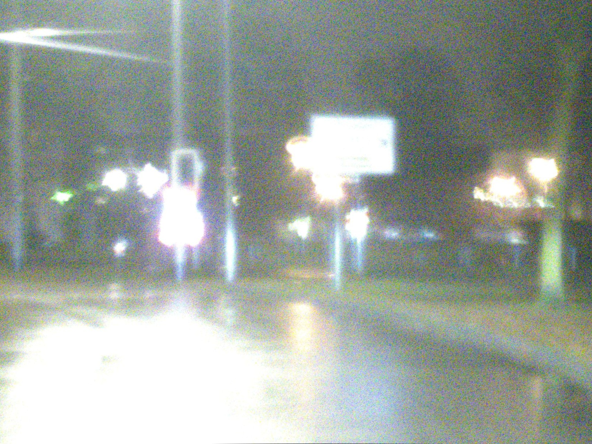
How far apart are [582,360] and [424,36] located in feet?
41.6

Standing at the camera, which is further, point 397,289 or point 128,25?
point 128,25

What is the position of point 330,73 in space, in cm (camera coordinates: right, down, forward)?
(67, -282, 2422)

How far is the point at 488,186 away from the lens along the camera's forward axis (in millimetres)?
24487

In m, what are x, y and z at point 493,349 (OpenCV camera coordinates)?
(2.36, 1.51, 15.14)

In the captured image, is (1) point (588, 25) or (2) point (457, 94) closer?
(1) point (588, 25)

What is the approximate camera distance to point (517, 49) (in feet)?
69.7

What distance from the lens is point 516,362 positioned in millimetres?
13335

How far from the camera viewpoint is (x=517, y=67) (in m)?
21.3

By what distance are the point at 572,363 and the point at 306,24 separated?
43.8 feet

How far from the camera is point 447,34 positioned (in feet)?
71.1

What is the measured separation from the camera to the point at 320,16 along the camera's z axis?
79.6 feet

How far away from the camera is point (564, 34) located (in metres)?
19.7

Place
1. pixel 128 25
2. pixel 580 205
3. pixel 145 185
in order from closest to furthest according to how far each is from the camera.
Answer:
pixel 580 205 < pixel 145 185 < pixel 128 25

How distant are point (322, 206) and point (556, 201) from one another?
236 inches

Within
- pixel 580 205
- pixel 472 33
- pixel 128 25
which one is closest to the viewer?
pixel 580 205

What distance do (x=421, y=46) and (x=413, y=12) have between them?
2.21 ft

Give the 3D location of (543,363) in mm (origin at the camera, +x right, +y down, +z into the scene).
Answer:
(2588, 1470, 13242)

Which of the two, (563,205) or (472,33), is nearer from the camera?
(563,205)

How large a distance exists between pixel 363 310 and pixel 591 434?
15.6m

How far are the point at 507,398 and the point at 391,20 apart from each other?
14.7 metres

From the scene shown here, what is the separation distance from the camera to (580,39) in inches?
775

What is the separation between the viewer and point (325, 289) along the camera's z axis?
89.6ft
